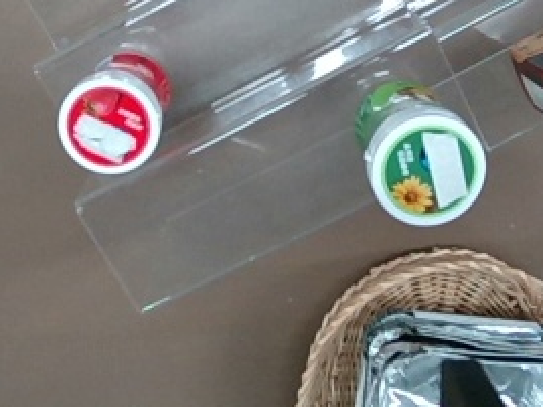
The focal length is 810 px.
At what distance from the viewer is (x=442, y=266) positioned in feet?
2.024

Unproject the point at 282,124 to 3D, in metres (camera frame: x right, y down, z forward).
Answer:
(0.007, -0.051, 0.512)

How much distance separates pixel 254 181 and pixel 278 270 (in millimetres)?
136

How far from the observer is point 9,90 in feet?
1.919

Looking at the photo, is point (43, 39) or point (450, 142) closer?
point (450, 142)

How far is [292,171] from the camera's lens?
0.515 m

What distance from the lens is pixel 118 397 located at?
26.65 inches

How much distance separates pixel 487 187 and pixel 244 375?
24.5cm

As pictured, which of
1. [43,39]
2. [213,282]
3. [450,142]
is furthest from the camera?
[213,282]

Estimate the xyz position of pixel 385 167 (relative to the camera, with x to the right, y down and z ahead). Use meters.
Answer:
(0.054, -0.017, 0.379)

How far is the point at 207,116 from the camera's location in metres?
0.581

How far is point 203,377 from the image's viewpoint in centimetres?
67.3

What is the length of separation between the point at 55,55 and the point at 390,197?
0.972ft

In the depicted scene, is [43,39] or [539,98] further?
[43,39]

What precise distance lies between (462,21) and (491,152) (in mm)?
102

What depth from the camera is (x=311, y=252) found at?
635 millimetres

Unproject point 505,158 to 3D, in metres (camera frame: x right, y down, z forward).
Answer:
(0.177, -0.034, 0.611)

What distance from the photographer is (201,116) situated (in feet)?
1.910

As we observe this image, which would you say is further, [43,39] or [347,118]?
[43,39]

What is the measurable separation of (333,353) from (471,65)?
9.66 inches

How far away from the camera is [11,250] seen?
2.069ft

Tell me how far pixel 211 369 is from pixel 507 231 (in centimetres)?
25.9

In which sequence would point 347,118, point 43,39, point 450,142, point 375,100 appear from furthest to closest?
1. point 43,39
2. point 347,118
3. point 375,100
4. point 450,142
